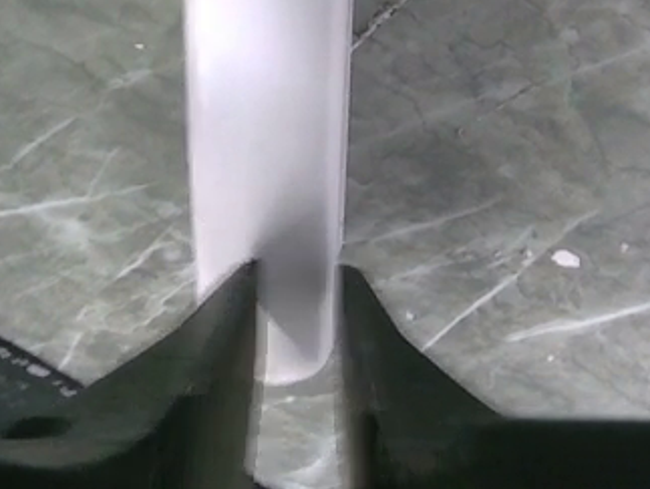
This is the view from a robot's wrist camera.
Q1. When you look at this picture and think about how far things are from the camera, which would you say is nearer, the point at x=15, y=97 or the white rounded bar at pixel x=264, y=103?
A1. The white rounded bar at pixel x=264, y=103.

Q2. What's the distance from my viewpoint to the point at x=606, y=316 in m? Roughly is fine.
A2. 0.23 m.

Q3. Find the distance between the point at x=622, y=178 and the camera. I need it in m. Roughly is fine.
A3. 0.20 m.

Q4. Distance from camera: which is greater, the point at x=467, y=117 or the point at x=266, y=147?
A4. The point at x=467, y=117.

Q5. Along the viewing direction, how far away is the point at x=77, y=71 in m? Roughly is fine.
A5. 0.18 m.

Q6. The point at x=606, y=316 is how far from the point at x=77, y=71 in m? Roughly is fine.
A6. 0.16 m.

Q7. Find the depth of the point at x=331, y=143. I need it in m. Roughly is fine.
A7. 0.14 m.

